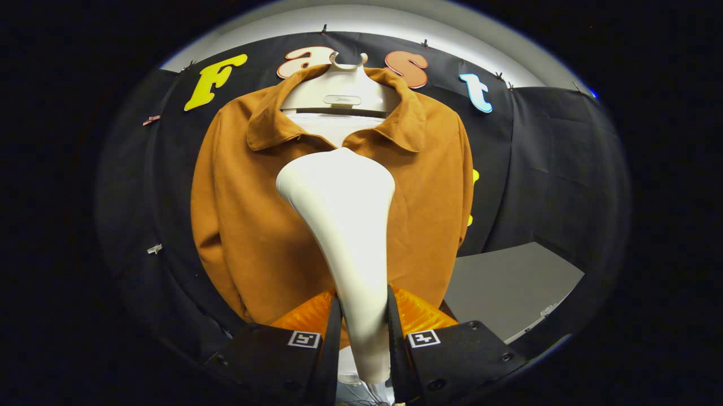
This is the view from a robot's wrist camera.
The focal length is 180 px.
Prompt: Distance from the spot at pixel (273, 198) to the spot at pixel (435, 213)? Report lengths in inches. A rough figure will do. Tell me briefly.
Response: Just about 8 inches.

Prompt: Depth of the spot at pixel (457, 195) from the viewer? Report lengths in inches. A rough figure will do. Answer in a sentence.
Response: It's roughly 9 inches from the lens.

Prompt: Could you estimate how far the spot at pixel (301, 291) is from the camera? Report lengths in inches. A rough figure will do. Tell me briefly.
Response: Around 8 inches.

Prompt: Distance from the spot at pixel (281, 292) to the spot at pixel (287, 137)? Report lengths in inches. A rough figure will do. Tell me briefly.
Response: ~9 inches

Prompt: Estimate the camera's range to the spot at pixel (435, 213). Report lengths in inches. A rough figure will do. Tell me briefly.
Response: About 9 inches.

Prompt: Could you figure out which of the spot at pixel (273, 198) and the spot at pixel (287, 137) is farther away? Tell me briefly.
Response: the spot at pixel (273, 198)

Prompt: The spot at pixel (454, 254) — depth? Report lengths in inches. A rough figure will do. Tell me briefly.
Response: Estimated at 10 inches.

Prompt: depth from camera for the spot at pixel (281, 292)
Report lengths in inches. A rough figure will do. Answer in a sentence.
Response: The depth is 8 inches.

